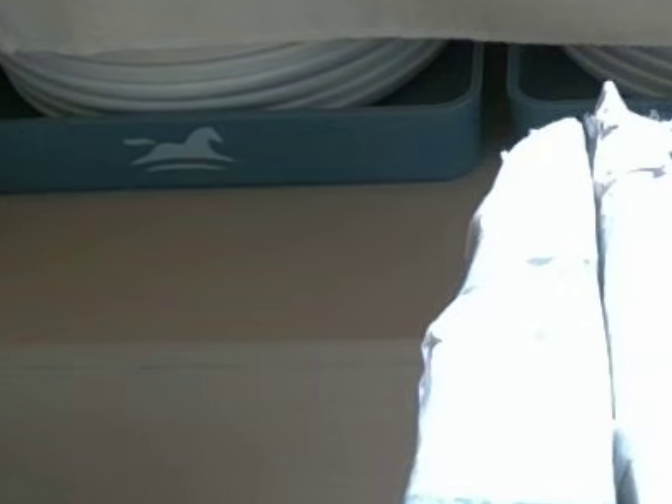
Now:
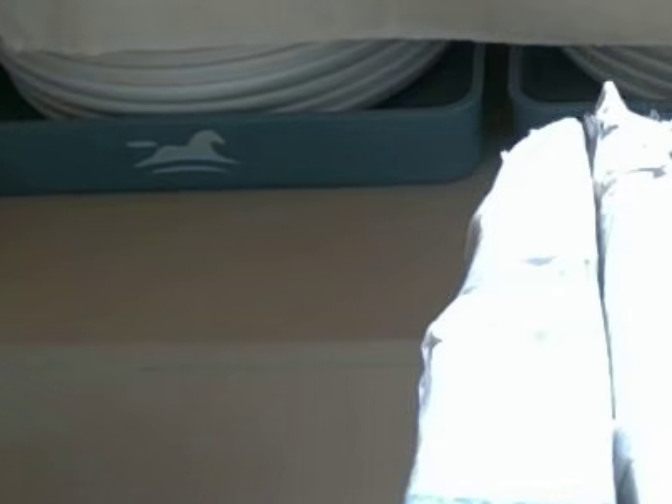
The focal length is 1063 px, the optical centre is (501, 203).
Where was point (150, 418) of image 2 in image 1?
[148, 418]
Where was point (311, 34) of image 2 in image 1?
[309, 32]
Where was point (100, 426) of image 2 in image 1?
[98, 426]
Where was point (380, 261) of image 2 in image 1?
[378, 261]
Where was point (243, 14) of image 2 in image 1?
[240, 12]
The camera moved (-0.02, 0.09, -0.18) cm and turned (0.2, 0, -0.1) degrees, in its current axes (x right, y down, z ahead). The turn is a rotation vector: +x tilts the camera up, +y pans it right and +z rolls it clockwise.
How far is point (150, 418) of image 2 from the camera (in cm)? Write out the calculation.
Same point in image 1: (148, 418)
Lens distortion: small
With the camera's turn undone = (148, 418) rotated by (-0.2, 0, 0.1) degrees = (147, 421)
Shift in x = 147 − 150 = -3 px, too small to triangulate
Depth by eye ≈ 42.3 cm
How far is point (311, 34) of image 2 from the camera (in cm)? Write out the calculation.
Same point in image 1: (309, 32)
Lens distortion: small
With the camera's turn undone = (309, 32) rotated by (-0.2, 0, 0.1) degrees = (309, 35)
Shift in x = 309 − 311 = -2 px, too small to triangulate
Depth by eye ≈ 40.9 cm
